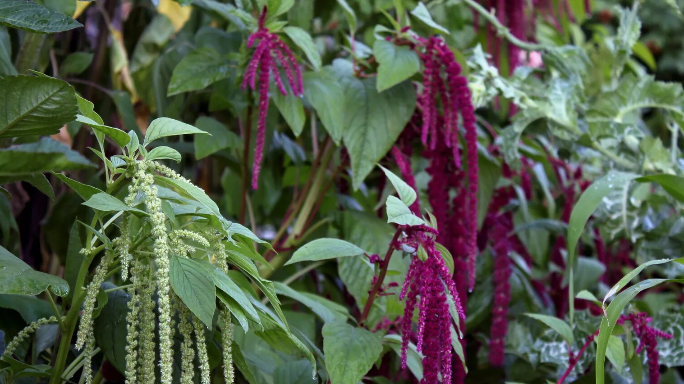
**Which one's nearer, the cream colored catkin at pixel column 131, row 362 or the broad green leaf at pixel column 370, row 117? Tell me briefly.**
The cream colored catkin, I think.

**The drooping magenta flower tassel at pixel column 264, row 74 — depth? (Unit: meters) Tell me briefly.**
Estimated at 1.29 metres.

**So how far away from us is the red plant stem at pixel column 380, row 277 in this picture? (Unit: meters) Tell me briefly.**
About 1.19 metres from the camera.

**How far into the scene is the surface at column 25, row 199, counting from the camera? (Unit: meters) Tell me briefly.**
1.55 metres from the camera.

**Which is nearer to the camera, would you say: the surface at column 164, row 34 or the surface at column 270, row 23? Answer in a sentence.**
The surface at column 270, row 23 is closest.

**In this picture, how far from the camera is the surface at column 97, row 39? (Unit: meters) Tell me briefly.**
Somewhere near 1.69 metres.

